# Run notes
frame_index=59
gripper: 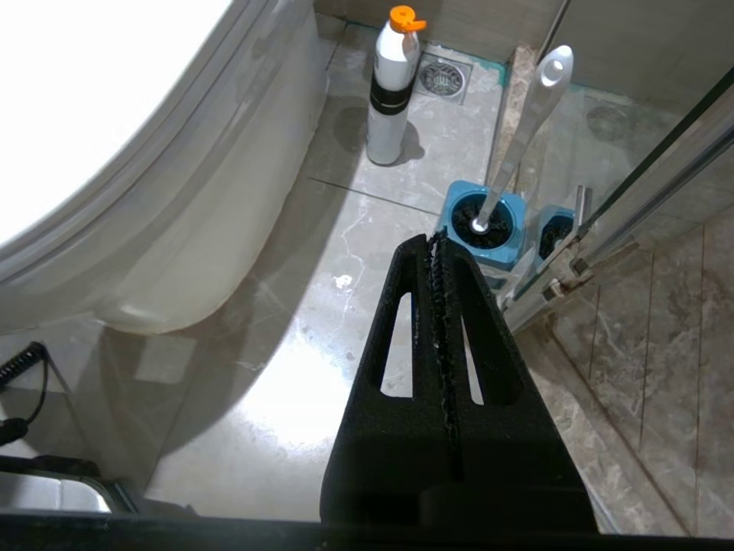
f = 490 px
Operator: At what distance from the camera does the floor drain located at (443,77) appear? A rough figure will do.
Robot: About 90 cm
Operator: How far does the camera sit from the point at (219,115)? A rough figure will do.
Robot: About 40 cm
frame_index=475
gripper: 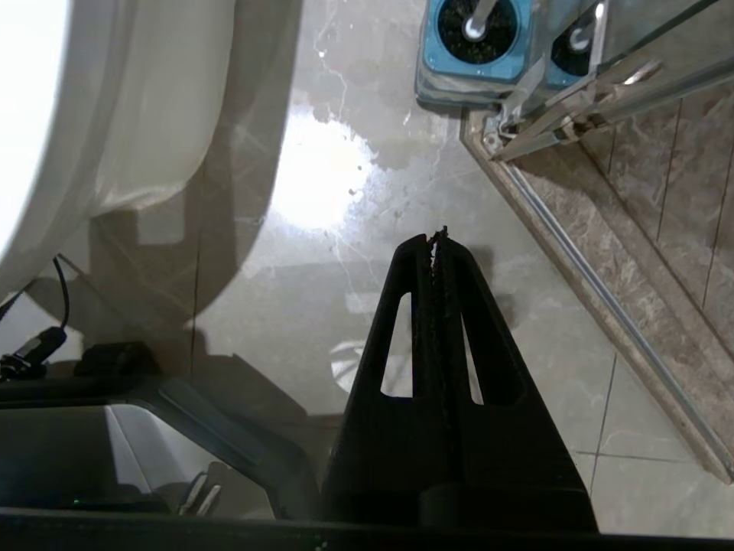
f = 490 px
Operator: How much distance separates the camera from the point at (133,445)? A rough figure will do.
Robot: About 45 cm
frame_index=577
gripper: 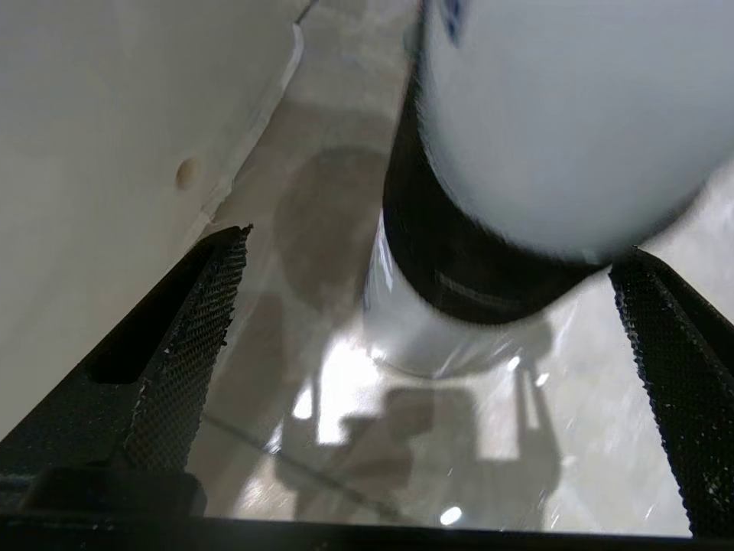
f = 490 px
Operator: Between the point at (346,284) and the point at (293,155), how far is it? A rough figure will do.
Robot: About 7 cm
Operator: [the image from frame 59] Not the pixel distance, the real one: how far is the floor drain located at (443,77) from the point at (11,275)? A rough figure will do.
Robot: About 78 cm
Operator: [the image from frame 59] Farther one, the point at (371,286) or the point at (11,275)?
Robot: The point at (371,286)
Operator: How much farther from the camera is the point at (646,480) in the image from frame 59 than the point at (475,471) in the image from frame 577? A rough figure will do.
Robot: 42 cm
